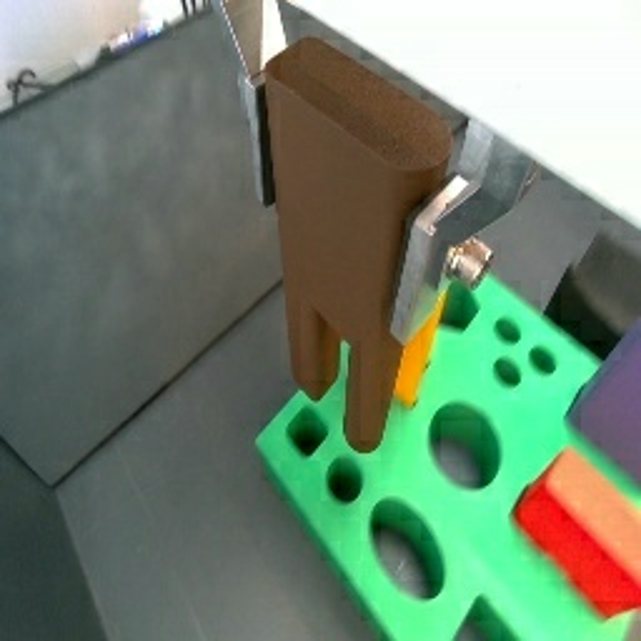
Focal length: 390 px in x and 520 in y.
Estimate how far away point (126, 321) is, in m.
0.357
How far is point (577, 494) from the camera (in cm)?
21.6
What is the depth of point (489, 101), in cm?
7.0
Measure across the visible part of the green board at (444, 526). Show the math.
Physical span ≈ 18.6 cm
Edges: (350, 590), (579, 436)
Span in the image = √((579 − 350)² + (590 − 436)²) = 276 px
